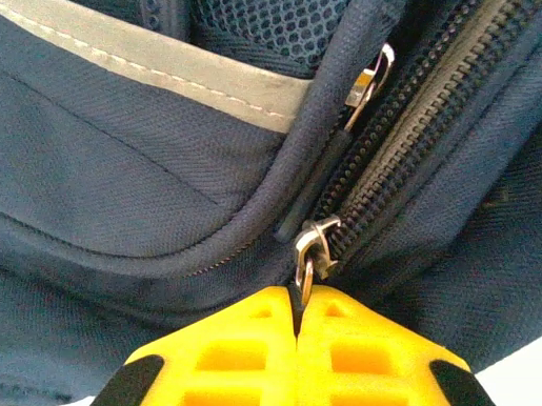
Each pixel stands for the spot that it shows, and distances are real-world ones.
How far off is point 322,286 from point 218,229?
28 mm

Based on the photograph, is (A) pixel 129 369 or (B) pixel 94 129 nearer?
(A) pixel 129 369

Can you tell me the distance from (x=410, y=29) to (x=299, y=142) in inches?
1.30

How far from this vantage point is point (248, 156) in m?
0.09

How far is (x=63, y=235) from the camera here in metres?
0.11

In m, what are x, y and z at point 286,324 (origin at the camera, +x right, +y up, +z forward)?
(0.003, -0.022, 0.075)

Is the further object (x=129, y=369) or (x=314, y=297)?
(x=314, y=297)

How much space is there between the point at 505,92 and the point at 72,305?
135 millimetres

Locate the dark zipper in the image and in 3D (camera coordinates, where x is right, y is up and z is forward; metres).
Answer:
(453,116), at (0.036, 0.017, 0.078)

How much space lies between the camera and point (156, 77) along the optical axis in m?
0.09

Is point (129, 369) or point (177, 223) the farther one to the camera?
point (177, 223)

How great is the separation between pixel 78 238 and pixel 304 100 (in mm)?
71

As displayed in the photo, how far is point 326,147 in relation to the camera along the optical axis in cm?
9.1

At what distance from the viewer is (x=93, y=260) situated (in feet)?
0.36

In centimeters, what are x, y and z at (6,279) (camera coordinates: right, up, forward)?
(-8.6, -2.5, 13.8)

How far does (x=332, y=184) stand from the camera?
0.314 feet

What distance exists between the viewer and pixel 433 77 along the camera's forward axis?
7.9 cm

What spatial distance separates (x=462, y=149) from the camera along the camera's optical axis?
0.08 m
